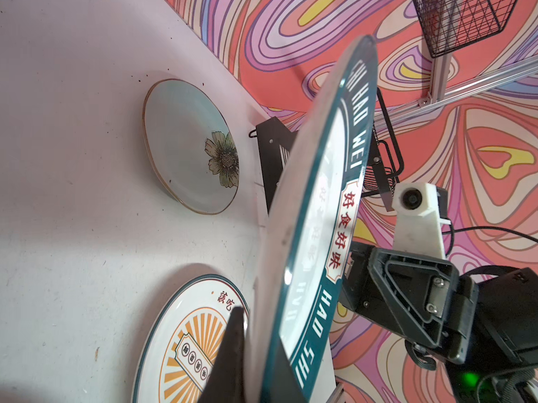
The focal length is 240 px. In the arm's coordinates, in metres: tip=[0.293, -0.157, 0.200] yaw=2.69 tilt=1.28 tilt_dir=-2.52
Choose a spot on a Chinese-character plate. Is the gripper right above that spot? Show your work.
Chinese-character plate: pixel (179, 353)
Where the gripper would land: (41, 328)
Error right in the picture: about 0.141 m
Error up in the picture: about -0.020 m
Picture right, in the arm's axes = (cos(yaw), sin(yaw)) = (cos(2.69), sin(2.69)) = (-0.900, 0.436)
Picture up, in the arm's axes = (-sin(yaw), cos(yaw)) = (-0.436, -0.900)
Move = error right * picture right + error up * picture up = 0.141 * (-0.900, 0.436) + (-0.020) * (-0.436, -0.900) = (-0.118, 0.079) m
New position = tip + move = (0.293, -0.157) + (-0.118, 0.079) = (0.175, -0.078) m
Length of the move = sqrt((-0.118)^2 + 0.079^2) = 0.142 m
Lined up (within 0.02 m)? 0.142 >= 0.02, so no
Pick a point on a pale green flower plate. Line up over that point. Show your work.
Pale green flower plate: pixel (186, 132)
Where the gripper would land: (41, 328)
Error right in the picture: about 0.097 m
Error up in the picture: about 0.255 m
Picture right, in the arm's axes = (cos(yaw), sin(yaw)) = (cos(2.69), sin(2.69)) = (-0.900, 0.436)
Picture up, in the arm's axes = (-sin(yaw), cos(yaw)) = (-0.436, -0.900)
Move = error right * picture right + error up * picture up = 0.097 * (-0.900, 0.436) + 0.255 * (-0.436, -0.900) = (-0.198, -0.187) m
New position = tip + move = (0.293, -0.157) + (-0.198, -0.187) = (0.095, -0.344) m
Length of the move = sqrt((-0.198)^2 + (-0.187)^2) = 0.272 m
Lined up already (within 0.02 m)? 0.272 >= 0.02, so no
